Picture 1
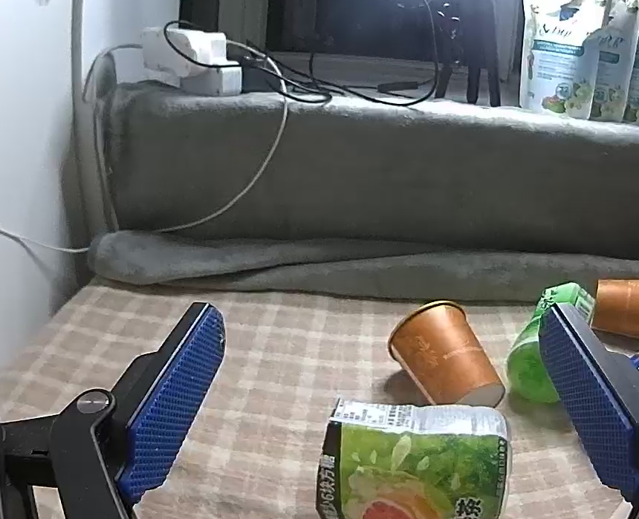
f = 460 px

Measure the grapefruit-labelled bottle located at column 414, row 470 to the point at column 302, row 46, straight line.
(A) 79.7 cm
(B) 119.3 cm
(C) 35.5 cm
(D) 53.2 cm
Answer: B
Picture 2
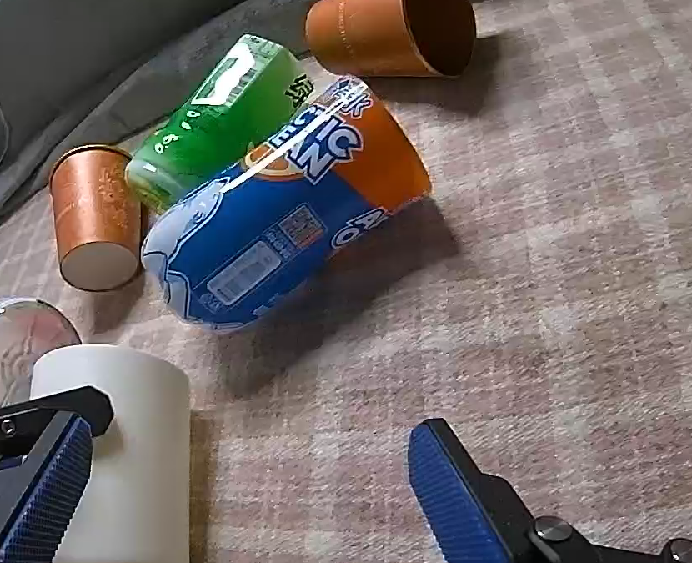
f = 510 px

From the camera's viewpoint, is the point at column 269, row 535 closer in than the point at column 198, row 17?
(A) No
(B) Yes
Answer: B
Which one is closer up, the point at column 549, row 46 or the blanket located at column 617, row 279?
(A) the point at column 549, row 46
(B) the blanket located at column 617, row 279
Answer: B
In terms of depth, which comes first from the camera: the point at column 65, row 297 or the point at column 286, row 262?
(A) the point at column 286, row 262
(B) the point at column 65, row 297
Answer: A
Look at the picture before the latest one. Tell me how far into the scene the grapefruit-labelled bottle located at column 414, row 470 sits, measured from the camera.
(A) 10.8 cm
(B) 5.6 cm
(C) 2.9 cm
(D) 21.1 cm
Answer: D
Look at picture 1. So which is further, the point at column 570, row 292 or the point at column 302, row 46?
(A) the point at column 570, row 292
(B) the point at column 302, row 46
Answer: B
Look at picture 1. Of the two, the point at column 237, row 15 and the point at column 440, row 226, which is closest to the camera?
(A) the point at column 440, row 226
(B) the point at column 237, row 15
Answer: A
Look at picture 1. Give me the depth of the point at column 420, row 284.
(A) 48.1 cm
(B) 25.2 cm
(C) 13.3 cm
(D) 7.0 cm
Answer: A
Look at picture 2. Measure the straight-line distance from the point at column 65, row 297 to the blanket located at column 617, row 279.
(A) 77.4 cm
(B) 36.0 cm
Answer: B
